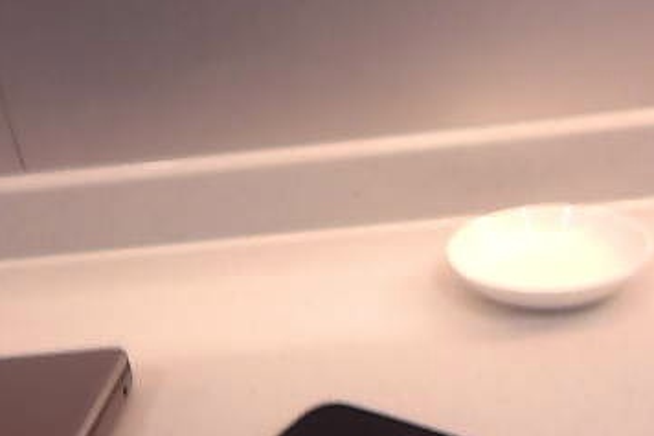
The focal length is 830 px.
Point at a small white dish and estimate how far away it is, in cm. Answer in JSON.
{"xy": [535, 254], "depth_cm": 44.7}
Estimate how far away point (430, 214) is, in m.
0.522
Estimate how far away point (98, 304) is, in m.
0.475
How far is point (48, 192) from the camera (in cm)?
52.4
